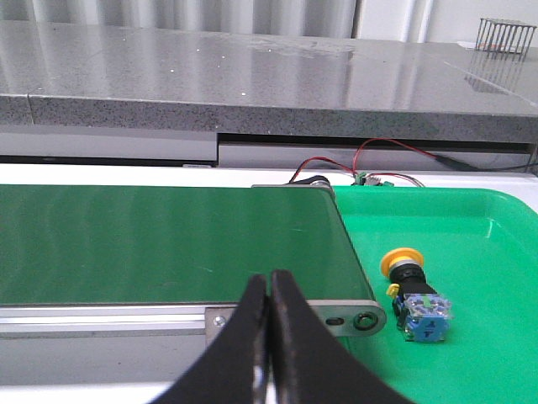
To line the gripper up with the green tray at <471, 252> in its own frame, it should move 194 mm right and 123 mm down.
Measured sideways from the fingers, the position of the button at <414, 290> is 110 mm right.
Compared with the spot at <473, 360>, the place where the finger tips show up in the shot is higher.
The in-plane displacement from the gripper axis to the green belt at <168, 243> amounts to 72 mm left and 65 mm down.
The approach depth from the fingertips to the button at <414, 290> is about 168 mm.
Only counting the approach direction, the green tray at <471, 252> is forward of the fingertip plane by 251 mm.
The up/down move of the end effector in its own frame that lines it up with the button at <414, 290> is 109 mm down.
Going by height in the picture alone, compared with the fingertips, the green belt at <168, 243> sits higher.
